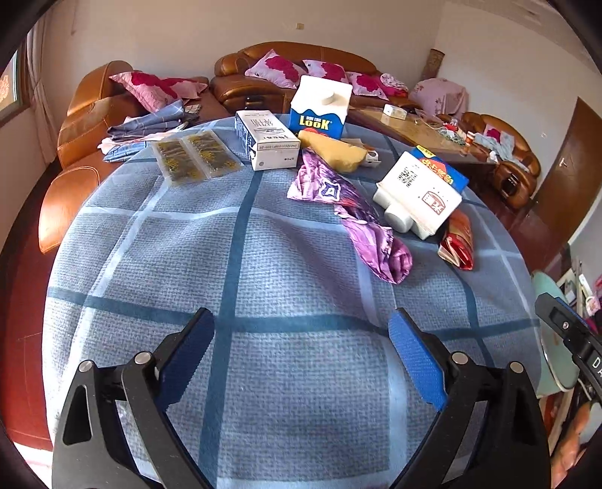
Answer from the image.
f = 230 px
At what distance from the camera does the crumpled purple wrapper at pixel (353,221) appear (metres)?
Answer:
0.185 metres
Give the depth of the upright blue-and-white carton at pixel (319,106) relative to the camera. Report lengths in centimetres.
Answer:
25.4 centimetres
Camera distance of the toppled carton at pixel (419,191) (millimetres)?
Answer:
193 millimetres
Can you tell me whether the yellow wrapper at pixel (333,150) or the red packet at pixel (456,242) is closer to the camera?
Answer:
The red packet
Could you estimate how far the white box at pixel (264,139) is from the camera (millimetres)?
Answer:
243 millimetres
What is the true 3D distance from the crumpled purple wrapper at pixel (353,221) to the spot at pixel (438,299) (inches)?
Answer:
3.9 inches
